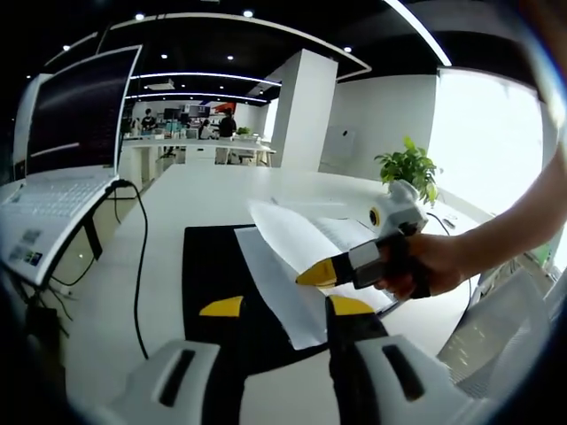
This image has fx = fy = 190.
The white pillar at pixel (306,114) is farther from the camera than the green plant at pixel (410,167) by 76 in.
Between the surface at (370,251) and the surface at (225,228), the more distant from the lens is the surface at (225,228).
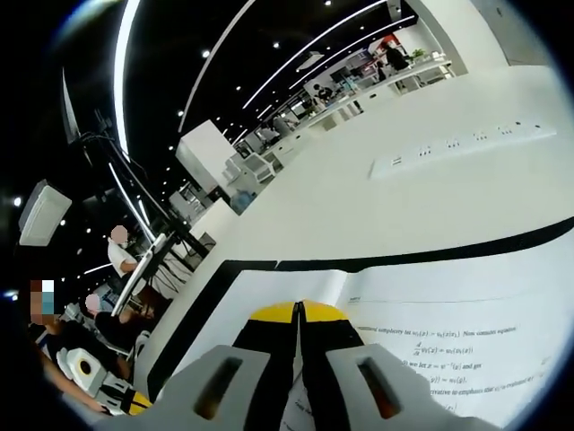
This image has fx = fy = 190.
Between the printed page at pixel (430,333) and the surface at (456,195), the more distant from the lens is the surface at (456,195).
